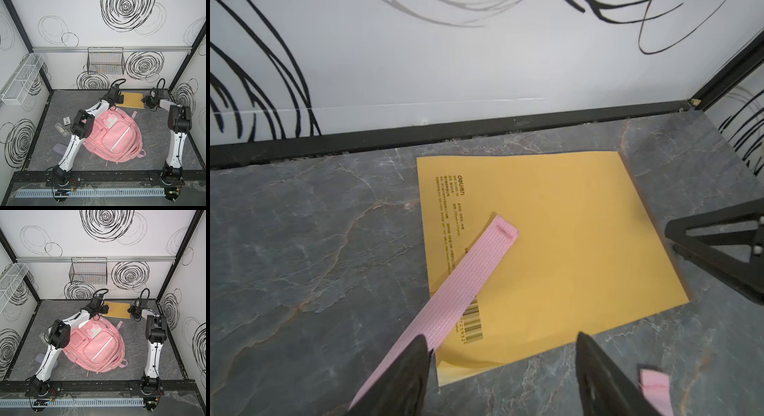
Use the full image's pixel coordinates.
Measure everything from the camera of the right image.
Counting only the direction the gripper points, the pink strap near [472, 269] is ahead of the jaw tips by 9.1 cm.
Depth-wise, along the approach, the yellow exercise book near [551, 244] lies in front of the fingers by 12.3 cm.
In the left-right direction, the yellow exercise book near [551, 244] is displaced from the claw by 4.8 cm right.
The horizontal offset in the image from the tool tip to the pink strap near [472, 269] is 2.4 cm left.
